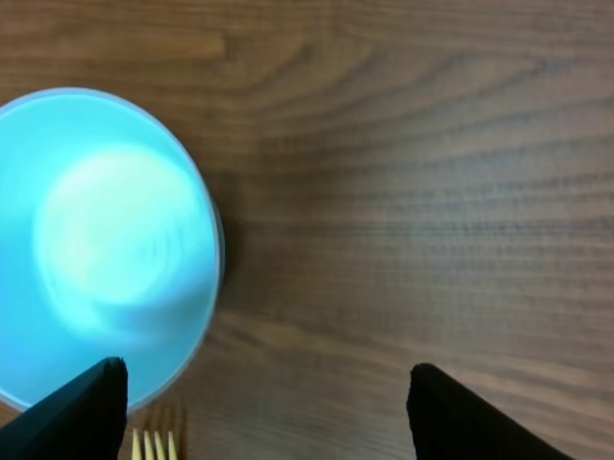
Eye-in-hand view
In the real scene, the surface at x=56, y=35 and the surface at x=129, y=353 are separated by 159mm, point to point.
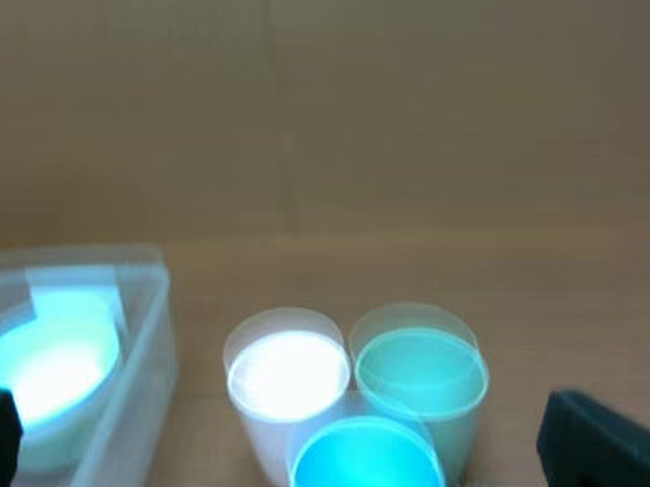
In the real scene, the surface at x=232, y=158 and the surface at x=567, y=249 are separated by 376mm, point to point.
